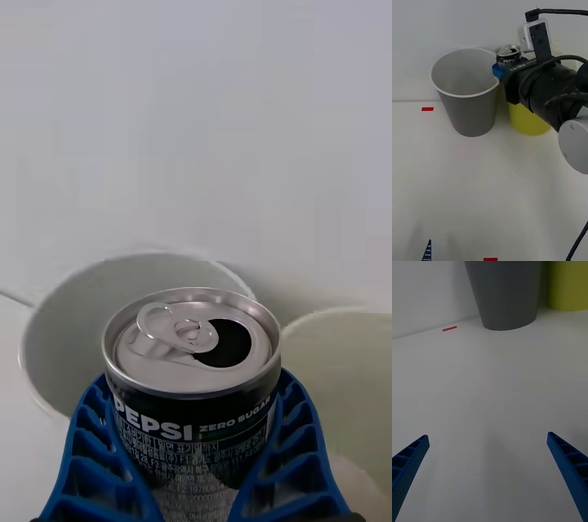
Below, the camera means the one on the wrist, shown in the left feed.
Report the depth value at the point at (193, 51). (in millimeters) No need to be exact.

249 mm

Which is the more distant of the point at (304, 79) and the point at (67, 366)?

the point at (67, 366)

Measure the straight-line distance from the point at (67, 366) to the point at (324, 341). (in millimeters) No need to be exact.

253 mm

